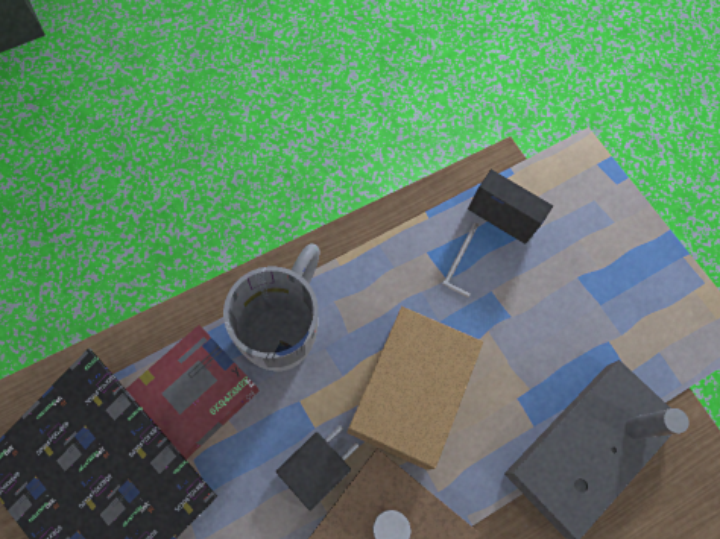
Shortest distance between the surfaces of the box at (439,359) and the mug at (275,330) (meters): 0.052
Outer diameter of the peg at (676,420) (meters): 0.017
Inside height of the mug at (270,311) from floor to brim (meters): 0.084
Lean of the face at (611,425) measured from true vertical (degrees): 90
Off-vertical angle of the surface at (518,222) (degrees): 0
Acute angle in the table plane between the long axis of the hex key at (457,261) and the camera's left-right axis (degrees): 62
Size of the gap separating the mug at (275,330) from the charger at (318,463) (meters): 0.056
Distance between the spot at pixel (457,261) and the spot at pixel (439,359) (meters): 0.110
